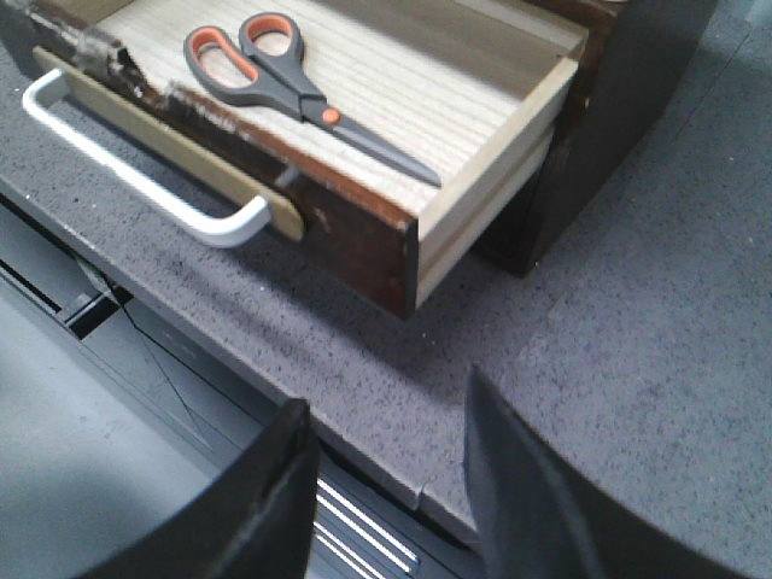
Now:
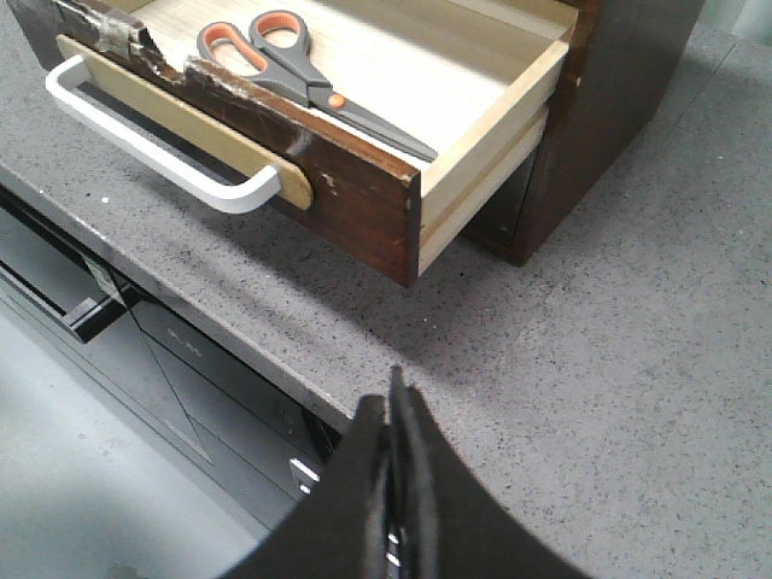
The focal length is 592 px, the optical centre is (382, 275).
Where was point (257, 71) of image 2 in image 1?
[247, 81]
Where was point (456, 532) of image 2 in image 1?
on the gripper
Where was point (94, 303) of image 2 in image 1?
[88, 298]
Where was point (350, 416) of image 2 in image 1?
[346, 438]
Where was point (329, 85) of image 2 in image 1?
[323, 97]
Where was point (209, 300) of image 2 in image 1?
[201, 315]
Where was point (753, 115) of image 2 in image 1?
[765, 110]
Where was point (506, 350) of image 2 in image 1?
[506, 368]
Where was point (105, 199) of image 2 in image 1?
[94, 205]
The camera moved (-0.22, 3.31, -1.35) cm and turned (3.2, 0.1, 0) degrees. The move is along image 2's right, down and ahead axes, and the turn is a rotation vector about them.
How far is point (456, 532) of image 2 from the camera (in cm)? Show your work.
In image 1: it moves with the camera, so can't triangulate
Depth by eye ~ 6.9 cm
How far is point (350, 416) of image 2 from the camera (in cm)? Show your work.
In image 1: (346, 438)
Lens distortion: small
Corrected for the turn = (346, 438) rotated by (-3.2, -0.1, 0) degrees = (344, 474)
Shift in y = 474 - 416 = 58 px
Pixels from centre = 474 - 275 = 199 px
Depth = (focal length * move down - pixels from centre * move ahead) / shift = (592 * 3.31 - 199 * (-1.35)) / 58 = (1959.52 - (-268.65)) / 58 = 2228.17 / 58 = 38.4 cm
